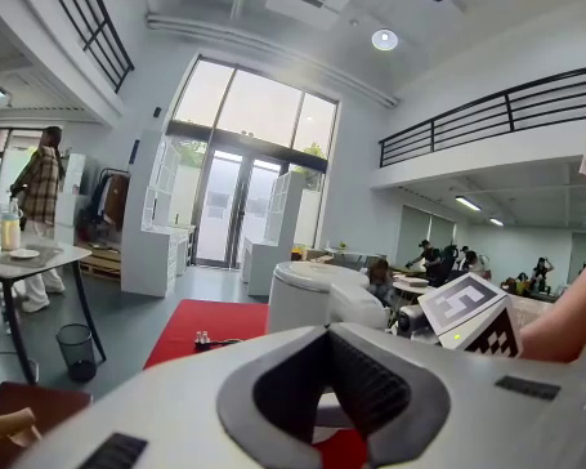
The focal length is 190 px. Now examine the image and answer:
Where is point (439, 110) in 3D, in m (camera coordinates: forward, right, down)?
(2.545, 2.594, -2.289)

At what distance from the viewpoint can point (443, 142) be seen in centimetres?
254.1

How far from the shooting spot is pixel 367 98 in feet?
12.492

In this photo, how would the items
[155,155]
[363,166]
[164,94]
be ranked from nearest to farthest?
[155,155], [164,94], [363,166]

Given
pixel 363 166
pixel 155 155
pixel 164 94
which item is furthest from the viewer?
pixel 363 166

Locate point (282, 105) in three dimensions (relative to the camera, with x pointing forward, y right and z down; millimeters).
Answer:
(3593, -271, -2677)

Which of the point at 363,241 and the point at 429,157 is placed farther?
the point at 363,241

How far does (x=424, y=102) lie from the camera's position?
9.432ft

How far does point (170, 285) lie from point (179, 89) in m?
3.270

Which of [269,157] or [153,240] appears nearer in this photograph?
[153,240]

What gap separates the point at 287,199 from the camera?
8.856 feet

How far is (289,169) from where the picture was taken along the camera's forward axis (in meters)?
3.783

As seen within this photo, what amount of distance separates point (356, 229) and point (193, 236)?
3187 mm

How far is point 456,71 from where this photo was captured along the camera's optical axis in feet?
6.927

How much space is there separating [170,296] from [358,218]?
3581 mm

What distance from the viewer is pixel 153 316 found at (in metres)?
1.504

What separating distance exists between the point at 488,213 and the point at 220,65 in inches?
291.70

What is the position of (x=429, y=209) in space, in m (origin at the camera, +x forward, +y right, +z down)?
(4.616, 3.800, -0.709)

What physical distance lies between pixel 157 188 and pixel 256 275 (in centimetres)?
166.3

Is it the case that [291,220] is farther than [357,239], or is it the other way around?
[357,239]

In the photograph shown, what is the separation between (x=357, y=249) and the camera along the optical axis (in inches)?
157.93

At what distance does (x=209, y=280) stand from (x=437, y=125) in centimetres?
462.0

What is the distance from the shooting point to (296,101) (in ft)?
12.008
